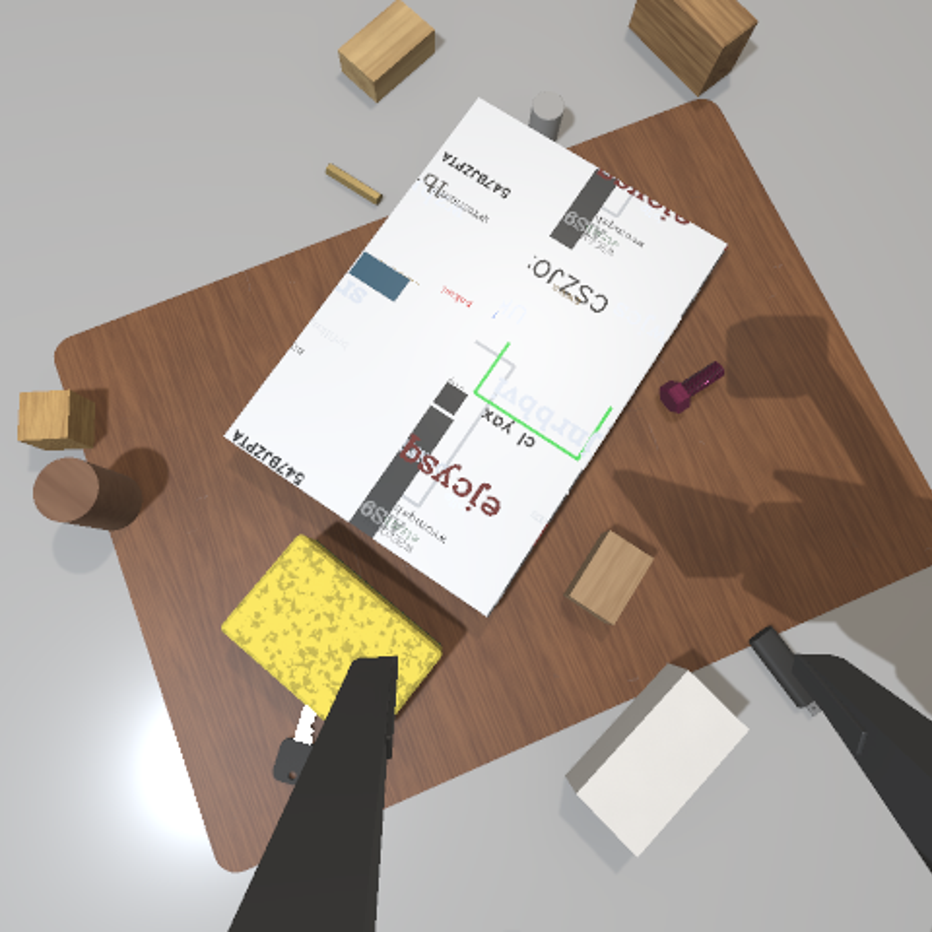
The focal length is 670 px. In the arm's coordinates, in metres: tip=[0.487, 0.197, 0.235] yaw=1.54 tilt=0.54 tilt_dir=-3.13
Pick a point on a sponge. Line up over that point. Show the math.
Sponge: pixel (325, 626)
Going straight down, the gripper lands at: (496, 613)
Error right in the image ≈ -0.083 m
Error up in the image ≈ -0.005 m
Image right, in the arm's axes = (cos(yaw), sin(yaw)) = (cos(1.54), sin(1.54)) = (0.031, 1.000)
Image up, in the arm's axes = (-sin(yaw), cos(yaw)) = (-1.000, 0.031)
Move = error right · image right + error up · image up = -0.083 · (0.031, 1.000) + (-0.005) · (-1.000, 0.031) = (0.002, -0.083) m
Target = tip + move = (0.487, 0.197) + (0.002, -0.083) = (0.489, 0.114) m
Distance to move = √(0.002² + (-0.083)²) = 0.083 m
Lined up to begin with (within 0.02 m)? 0.083 ≥ 0.02, so no
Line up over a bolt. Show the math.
Bolt: pixel (688, 387)
Going straight down, the gripper lands at: (496, 613)
Error right in the image ≈ 0.105 m
Error up in the image ≈ 0.118 m
Image right, in the arm's axes = (cos(yaw), sin(yaw)) = (cos(1.54), sin(1.54)) = (0.031, 1.000)
Image up, in the arm's axes = (-sin(yaw), cos(yaw)) = (-1.000, 0.031)
Move = error right · image right + error up · image up = 0.105 · (0.031, 1.000) + 0.118 · (-1.000, 0.031) = (-0.115, 0.109) m
Target = tip + move = (0.487, 0.197) + (-0.115, 0.109) = (0.372, 0.306) m
Distance to move = √((-0.115)² + 0.109²) = 0.158 m
Lined up to begin with (within 0.02 m)? 0.158 ≥ 0.02, so no
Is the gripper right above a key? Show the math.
Key: pixel (296, 750)
Going straight down, the gripper lands at: (496, 613)
Error right in the image ≈ -0.101 m
Error up in the image ≈ -0.066 m
Image right, in the arm's axes = (cos(yaw), sin(yaw)) = (cos(1.54), sin(1.54)) = (0.031, 1.000)
Image up, in the arm's axes = (-sin(yaw), cos(yaw)) = (-1.000, 0.031)
Move = error right · image right + error up · image up = -0.101 · (0.031, 1.000) + (-0.066) · (-1.000, 0.031) = (0.063, -0.103) m
Target = tip + move = (0.487, 0.197) + (0.063, -0.103) = (0.550, 0.094) m
Distance to move = √(0.063² + (-0.103)²) = 0.121 m
Lined up (within 0.02 m)? 0.121 ≥ 0.02, so no
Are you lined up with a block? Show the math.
Block: pixel (608, 577)
Going straight down, the gripper lands at: (496, 613)
Error right in the image ≈ 0.055 m
Error up in the image ≈ 0.018 m
Image right, in the arm's axes = (cos(yaw), sin(yaw)) = (cos(1.54), sin(1.54)) = (0.031, 1.000)
Image up, in the arm's axes = (-sin(yaw), cos(yaw)) = (-1.000, 0.031)
Move = error right · image right + error up · image up = 0.055 · (0.031, 1.000) + 0.018 · (-1.000, 0.031) = (-0.016, 0.056) m
Target = tip + move = (0.487, 0.197) + (-0.016, 0.056) = (0.471, 0.253) m
Distance to move = √((-0.016)² + 0.056²) = 0.058 m
Lined up (within 0.02 m)? 0.058 ≥ 0.02, so no
